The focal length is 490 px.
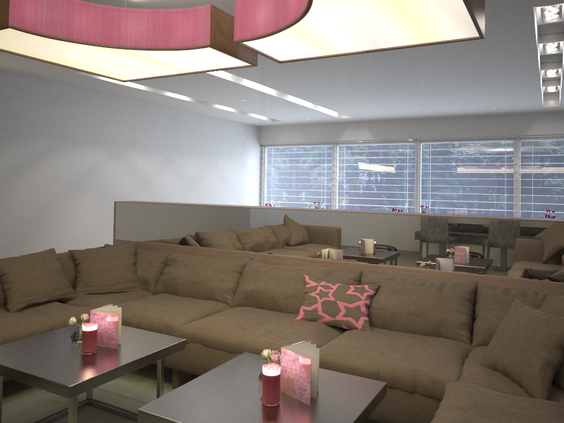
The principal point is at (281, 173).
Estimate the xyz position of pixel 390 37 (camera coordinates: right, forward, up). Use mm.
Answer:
(530, 2386, 666)

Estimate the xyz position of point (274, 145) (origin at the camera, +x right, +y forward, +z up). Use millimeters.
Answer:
(-168, 10997, 621)

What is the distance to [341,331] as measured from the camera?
8.87 feet

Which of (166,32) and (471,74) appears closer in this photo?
(166,32)

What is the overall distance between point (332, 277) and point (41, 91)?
16.9 feet

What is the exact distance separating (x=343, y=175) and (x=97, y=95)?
5203 mm

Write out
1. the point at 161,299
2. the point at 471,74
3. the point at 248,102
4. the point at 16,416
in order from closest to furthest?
the point at 16,416
the point at 161,299
the point at 471,74
the point at 248,102

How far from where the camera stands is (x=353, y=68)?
549cm

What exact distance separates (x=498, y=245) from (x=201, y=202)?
7.10m

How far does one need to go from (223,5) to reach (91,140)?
13.8ft

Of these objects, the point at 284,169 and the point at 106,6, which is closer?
the point at 106,6

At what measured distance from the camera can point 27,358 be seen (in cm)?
208

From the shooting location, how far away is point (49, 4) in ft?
8.07

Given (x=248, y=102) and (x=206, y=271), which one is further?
(x=248, y=102)

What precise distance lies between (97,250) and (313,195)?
7342mm

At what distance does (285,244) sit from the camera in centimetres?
336

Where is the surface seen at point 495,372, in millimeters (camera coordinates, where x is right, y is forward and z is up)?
(895, 2042, -836)

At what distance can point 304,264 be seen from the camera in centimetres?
328

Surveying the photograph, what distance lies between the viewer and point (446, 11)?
2024 mm

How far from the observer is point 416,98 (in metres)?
7.28

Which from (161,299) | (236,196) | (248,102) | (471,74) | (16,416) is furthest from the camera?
(236,196)

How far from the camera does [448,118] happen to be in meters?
9.10

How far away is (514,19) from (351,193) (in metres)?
6.57
